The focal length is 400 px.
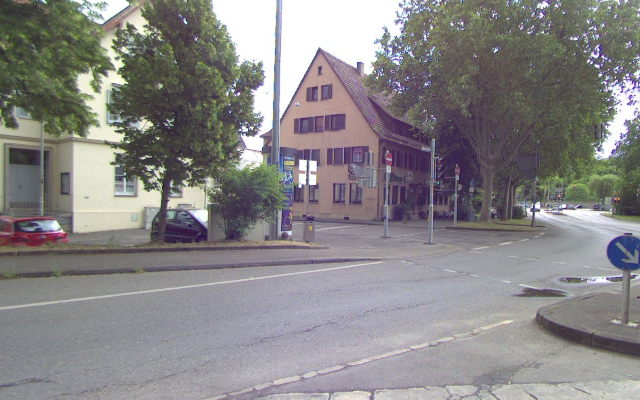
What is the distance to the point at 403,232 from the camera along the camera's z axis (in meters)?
21.2

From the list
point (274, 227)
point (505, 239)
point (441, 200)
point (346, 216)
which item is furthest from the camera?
point (441, 200)

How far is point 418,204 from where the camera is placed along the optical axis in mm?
39684

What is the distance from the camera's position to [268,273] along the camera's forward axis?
8.34 metres

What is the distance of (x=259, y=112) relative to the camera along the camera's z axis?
38.7 ft

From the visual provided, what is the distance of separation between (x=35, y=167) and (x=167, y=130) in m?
15.3

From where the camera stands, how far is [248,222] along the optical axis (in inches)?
560

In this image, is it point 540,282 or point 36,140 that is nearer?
point 540,282

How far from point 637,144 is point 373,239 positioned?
255 ft

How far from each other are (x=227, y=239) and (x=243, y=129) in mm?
3083

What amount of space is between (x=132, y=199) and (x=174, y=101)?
1471cm

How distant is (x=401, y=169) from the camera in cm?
3631

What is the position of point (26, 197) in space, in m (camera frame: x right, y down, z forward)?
(-15.73, -0.11, 22.24)

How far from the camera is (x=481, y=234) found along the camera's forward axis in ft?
65.5

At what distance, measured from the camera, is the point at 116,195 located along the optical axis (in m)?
22.4

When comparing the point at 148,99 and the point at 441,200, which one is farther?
the point at 441,200

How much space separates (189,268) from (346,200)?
25.9 m

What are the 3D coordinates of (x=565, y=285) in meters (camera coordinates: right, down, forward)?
(4.86, 1.61, 7.75)

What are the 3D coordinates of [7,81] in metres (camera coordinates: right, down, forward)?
(-9.30, -3.40, 12.41)

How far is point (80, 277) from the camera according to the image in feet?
24.6

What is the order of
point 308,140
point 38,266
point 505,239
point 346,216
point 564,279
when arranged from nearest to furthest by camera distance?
point 38,266, point 564,279, point 505,239, point 346,216, point 308,140

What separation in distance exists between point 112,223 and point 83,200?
182 cm

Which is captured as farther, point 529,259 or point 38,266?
point 529,259
